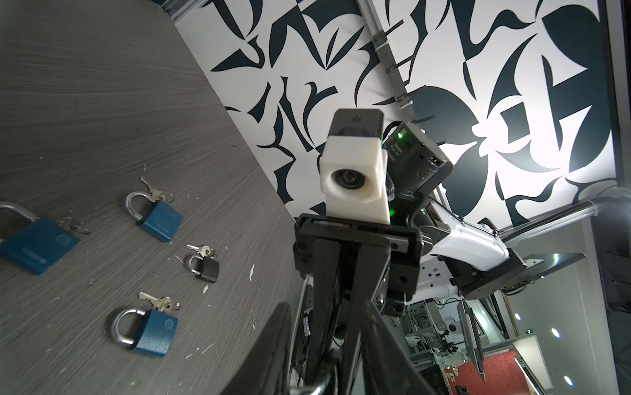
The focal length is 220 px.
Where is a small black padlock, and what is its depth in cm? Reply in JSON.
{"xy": [207, 273], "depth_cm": 33.3}
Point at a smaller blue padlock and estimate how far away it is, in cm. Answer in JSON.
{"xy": [156, 331], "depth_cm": 24.3}
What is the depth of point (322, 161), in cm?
11.5
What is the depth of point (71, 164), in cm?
24.7
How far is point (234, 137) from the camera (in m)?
0.588
